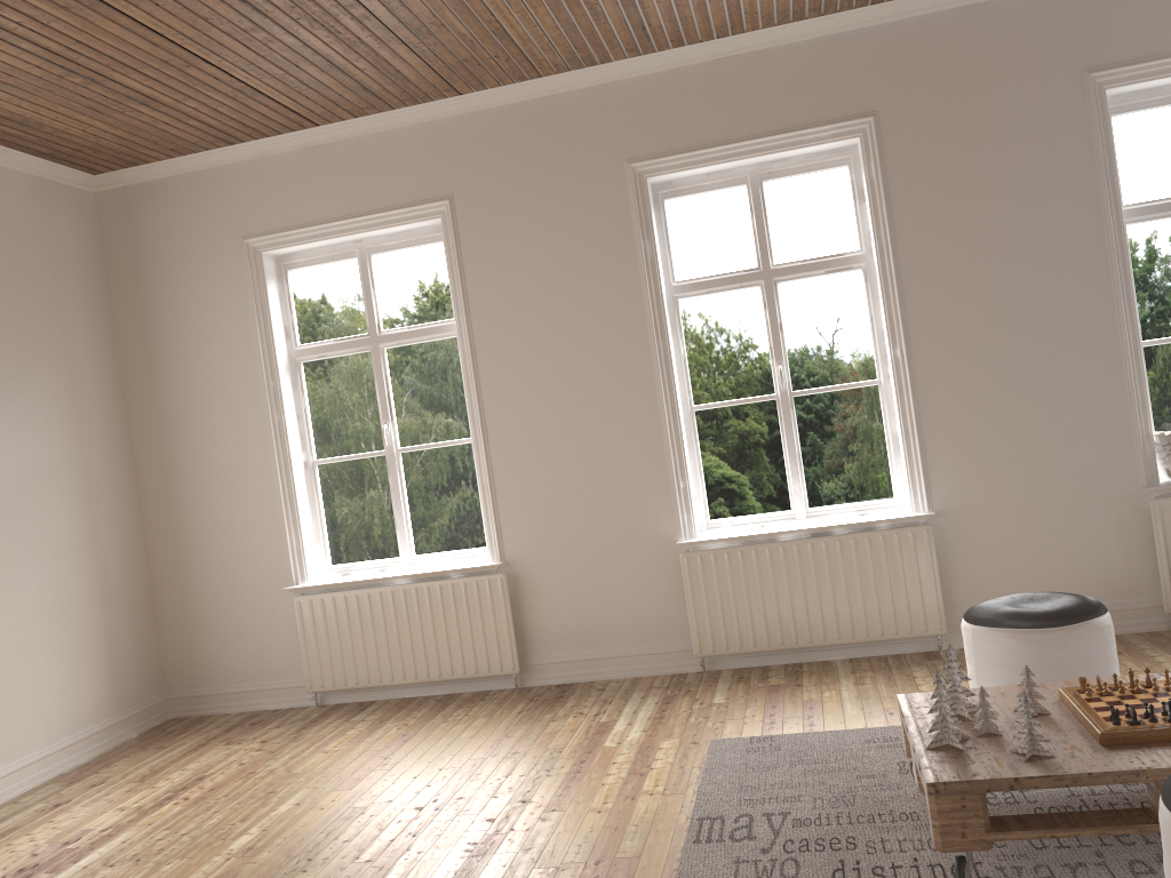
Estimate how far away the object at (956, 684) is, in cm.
300.0
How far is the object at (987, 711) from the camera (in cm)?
281.8
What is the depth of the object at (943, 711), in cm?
276.9
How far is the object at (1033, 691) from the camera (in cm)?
292.5
